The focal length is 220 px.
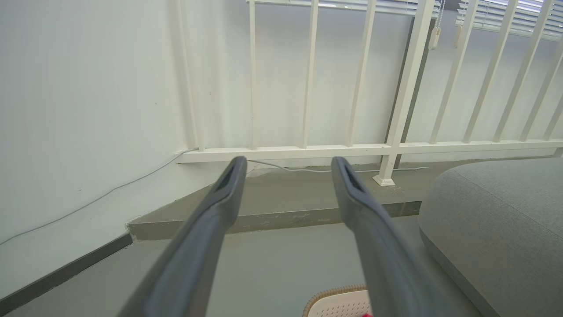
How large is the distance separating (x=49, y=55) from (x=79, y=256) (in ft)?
1.79

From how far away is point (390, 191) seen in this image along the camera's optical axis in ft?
2.92

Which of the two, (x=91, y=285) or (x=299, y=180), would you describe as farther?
(x=299, y=180)

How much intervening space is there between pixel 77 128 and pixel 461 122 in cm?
141.3

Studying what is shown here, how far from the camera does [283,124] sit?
40.76 inches

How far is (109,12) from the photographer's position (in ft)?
1.62

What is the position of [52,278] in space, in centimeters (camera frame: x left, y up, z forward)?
(62.9, -35.0, 54.4)

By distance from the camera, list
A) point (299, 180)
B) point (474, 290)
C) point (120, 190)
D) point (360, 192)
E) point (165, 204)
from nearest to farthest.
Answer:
point (360, 192) < point (474, 290) < point (120, 190) < point (165, 204) < point (299, 180)

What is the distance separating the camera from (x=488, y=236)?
1.486 ft

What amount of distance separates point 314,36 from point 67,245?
0.94m

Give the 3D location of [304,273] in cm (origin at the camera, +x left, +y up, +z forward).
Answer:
(-7.0, -36.2, 63.2)

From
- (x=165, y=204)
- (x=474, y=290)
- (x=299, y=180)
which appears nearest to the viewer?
(x=474, y=290)

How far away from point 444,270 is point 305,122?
0.63 m

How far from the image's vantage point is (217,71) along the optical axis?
790 mm

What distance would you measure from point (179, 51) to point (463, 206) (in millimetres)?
898

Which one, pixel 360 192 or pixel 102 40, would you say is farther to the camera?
pixel 102 40

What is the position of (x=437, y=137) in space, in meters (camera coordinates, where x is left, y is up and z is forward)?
(-0.667, 0.061, 0.896)

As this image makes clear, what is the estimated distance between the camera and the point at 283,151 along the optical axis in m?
0.81

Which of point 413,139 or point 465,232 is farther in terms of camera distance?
point 413,139

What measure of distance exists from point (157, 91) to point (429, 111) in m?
1.15

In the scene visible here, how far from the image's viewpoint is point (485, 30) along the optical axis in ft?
2.62

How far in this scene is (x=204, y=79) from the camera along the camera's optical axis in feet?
2.48

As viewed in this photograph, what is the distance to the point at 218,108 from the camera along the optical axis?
84.0cm
